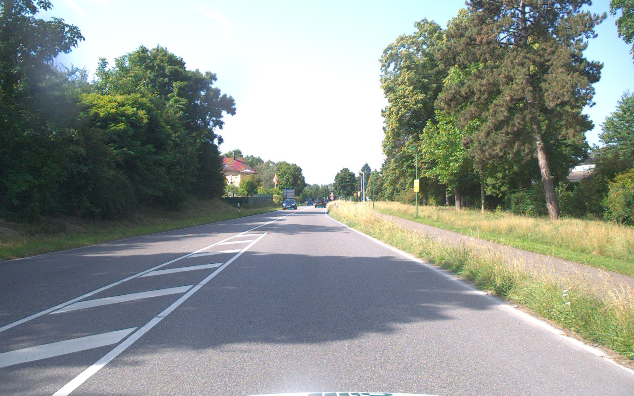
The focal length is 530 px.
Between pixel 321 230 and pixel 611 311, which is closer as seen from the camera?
pixel 611 311

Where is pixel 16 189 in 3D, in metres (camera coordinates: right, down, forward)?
(-11.30, -0.17, 19.70)

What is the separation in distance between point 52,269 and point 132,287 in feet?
12.6

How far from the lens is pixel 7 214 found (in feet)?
65.6

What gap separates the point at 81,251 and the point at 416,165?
136ft

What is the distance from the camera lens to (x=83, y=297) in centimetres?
815

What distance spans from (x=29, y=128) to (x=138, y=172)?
9505 millimetres

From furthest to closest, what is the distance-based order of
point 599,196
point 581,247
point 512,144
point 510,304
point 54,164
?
point 599,196 → point 512,144 → point 54,164 → point 581,247 → point 510,304

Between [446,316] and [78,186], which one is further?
[78,186]

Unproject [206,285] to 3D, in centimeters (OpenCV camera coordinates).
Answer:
(-203, 152, 935)

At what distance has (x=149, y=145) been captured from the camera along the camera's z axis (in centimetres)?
3236

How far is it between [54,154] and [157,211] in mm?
14827

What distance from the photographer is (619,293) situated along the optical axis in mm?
5858

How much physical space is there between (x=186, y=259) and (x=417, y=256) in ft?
19.7

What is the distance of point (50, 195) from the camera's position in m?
21.6

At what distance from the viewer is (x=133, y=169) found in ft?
102

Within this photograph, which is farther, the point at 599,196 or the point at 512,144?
the point at 599,196

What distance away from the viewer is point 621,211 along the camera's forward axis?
22.9 metres

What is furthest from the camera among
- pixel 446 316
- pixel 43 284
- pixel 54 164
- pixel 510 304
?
pixel 54 164

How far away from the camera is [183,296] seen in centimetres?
832

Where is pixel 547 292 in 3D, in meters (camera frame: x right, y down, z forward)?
(3.18, 1.32, 7.52)

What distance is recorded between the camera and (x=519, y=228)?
2122 cm

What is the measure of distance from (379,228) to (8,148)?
14421 mm
